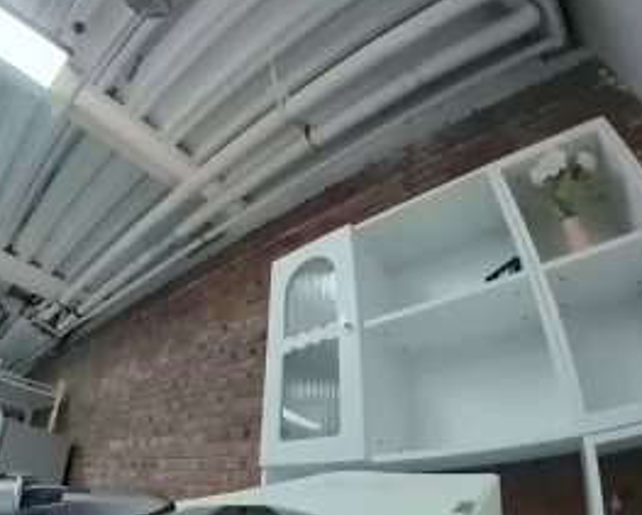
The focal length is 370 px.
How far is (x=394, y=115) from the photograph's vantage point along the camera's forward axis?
64.43 inches

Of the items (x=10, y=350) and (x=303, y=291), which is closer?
(x=303, y=291)

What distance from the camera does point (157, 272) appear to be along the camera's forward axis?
7.765 ft

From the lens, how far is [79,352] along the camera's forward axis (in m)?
3.00

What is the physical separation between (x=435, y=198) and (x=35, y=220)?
9.683 ft

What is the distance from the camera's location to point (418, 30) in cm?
130.3

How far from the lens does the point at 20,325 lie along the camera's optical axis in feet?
9.95

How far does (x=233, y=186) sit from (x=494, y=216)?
1.25 m

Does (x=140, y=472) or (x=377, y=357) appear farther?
(x=140, y=472)

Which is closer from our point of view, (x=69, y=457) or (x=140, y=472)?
(x=140, y=472)

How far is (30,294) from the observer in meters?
3.07

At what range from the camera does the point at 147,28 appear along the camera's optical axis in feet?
5.16

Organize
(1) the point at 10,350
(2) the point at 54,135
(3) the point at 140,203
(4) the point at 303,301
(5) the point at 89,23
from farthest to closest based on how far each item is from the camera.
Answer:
1. (1) the point at 10,350
2. (3) the point at 140,203
3. (2) the point at 54,135
4. (5) the point at 89,23
5. (4) the point at 303,301

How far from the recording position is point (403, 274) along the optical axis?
127.1cm

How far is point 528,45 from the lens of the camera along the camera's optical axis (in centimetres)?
136.4

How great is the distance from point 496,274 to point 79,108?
6.440 feet

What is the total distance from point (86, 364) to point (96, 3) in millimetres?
2775

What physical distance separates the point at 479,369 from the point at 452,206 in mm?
461

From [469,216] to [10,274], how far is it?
12.143ft

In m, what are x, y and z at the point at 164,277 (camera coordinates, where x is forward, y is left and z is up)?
(2.493, 1.116, -0.123)

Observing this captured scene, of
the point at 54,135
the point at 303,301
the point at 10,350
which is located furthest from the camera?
the point at 10,350

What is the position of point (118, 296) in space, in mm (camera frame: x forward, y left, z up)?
(2530, 1538, -270)

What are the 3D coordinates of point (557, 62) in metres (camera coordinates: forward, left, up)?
(1.486, -1.055, 0.869)
